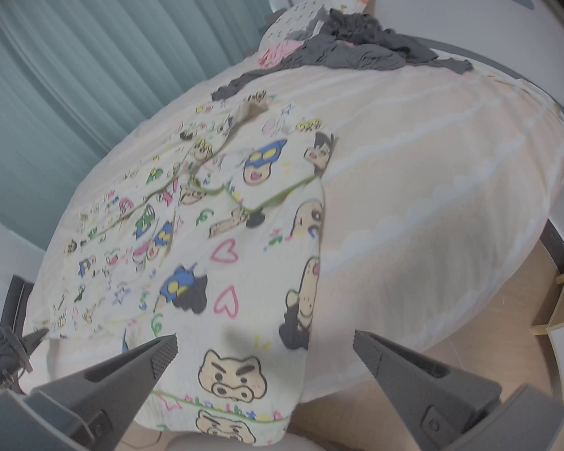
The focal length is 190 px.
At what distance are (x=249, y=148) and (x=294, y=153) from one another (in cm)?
9.4

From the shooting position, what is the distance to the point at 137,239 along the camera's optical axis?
0.211 metres

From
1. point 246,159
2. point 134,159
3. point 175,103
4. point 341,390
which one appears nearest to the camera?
point 341,390

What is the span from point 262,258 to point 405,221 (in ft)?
0.358

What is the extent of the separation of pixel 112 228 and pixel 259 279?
304mm

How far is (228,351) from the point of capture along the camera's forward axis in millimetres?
106

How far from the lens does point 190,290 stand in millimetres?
138

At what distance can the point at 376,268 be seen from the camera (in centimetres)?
11.5

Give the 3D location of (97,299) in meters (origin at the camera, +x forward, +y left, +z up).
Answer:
(0.169, 0.249, -0.097)

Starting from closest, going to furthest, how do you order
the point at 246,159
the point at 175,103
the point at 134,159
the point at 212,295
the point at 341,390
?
the point at 341,390, the point at 212,295, the point at 246,159, the point at 134,159, the point at 175,103

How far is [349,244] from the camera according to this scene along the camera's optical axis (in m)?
0.127

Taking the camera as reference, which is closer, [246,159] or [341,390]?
[341,390]

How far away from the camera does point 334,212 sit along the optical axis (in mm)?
145

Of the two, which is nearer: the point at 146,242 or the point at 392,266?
the point at 392,266

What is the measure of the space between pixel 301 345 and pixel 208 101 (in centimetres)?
63.8

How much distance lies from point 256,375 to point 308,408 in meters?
0.047

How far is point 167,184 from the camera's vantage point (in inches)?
9.54

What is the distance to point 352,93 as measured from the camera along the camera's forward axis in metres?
0.265

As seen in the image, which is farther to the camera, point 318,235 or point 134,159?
point 134,159

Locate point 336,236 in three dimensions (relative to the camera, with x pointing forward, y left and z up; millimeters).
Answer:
(133, -39, -8)

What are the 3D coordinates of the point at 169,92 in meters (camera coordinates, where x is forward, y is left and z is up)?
(1.105, 0.809, 1.030)

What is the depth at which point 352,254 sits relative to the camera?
123 millimetres

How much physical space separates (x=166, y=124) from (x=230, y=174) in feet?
1.783
